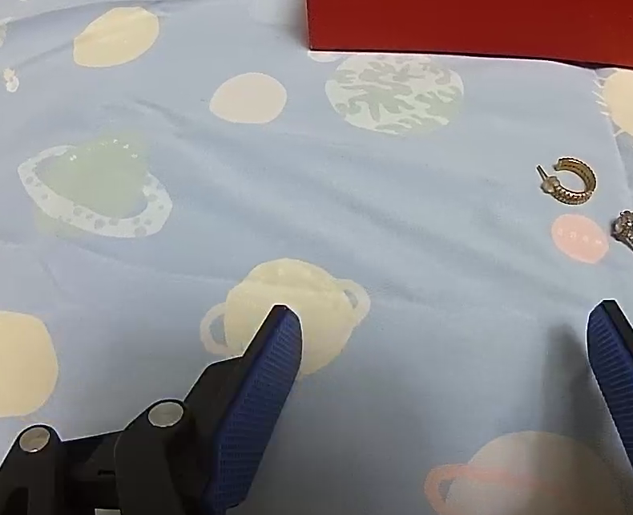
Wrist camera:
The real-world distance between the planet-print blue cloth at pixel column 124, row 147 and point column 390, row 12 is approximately 11.3cm.
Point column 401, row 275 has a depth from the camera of 13.9cm.
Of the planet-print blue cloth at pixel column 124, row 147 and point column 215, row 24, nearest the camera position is the planet-print blue cloth at pixel column 124, row 147.
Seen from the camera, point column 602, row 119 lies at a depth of 16.5cm.
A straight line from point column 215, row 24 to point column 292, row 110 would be 7.3cm long.
